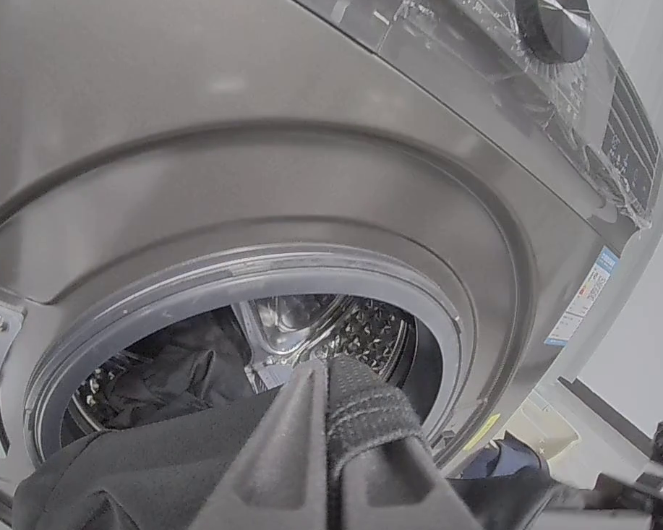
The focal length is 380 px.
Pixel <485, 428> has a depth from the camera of 16 inches.
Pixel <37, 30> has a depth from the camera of 4 inches.
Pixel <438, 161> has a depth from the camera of 7 inches.
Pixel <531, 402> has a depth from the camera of 37 inches.
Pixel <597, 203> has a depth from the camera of 11 inches.
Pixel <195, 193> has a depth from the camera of 6 inches.
